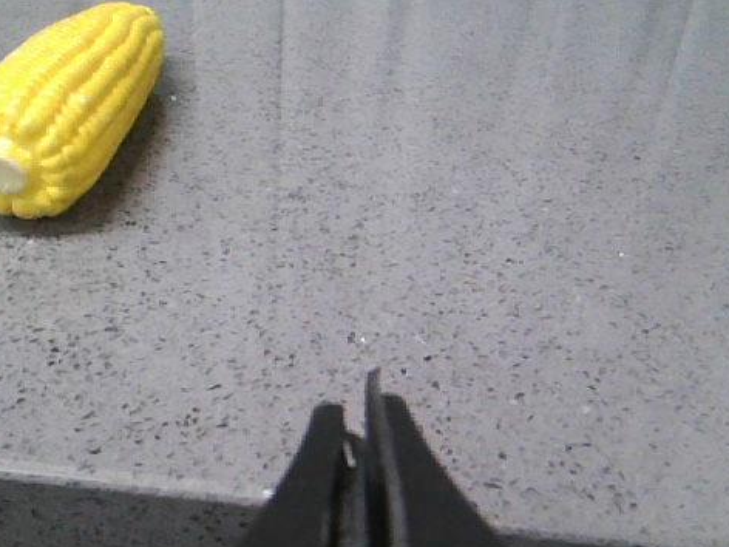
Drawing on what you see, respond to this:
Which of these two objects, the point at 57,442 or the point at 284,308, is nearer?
the point at 57,442

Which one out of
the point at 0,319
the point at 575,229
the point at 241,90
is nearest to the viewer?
the point at 0,319

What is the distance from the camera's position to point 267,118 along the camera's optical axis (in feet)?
1.188

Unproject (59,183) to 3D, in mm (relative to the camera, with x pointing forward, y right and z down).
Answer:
(252, -102, -30)

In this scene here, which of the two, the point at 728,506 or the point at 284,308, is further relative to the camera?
the point at 284,308

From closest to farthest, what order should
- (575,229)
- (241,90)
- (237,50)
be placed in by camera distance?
(575,229) < (241,90) < (237,50)

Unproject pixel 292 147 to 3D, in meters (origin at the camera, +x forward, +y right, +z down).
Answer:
(0.337, -0.032, -0.056)

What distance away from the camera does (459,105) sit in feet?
1.310

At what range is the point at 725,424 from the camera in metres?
0.218

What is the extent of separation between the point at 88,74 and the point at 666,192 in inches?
9.60

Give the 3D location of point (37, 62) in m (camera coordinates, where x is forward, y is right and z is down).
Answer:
(0.273, -0.118, -0.076)

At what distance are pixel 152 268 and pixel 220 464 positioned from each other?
0.089 metres

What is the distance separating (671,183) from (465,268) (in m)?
0.132

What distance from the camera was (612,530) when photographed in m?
0.183

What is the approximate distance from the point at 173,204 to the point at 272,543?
226 mm

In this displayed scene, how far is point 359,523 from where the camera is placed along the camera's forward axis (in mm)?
98

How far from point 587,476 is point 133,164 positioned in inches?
8.35

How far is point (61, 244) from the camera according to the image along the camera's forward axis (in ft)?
0.848

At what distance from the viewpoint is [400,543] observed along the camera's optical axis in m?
0.077

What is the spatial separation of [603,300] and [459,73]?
0.722 feet

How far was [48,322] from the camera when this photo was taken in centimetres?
22.4

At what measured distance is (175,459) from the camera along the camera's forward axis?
0.187 meters

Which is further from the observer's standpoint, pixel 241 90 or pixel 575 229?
pixel 241 90
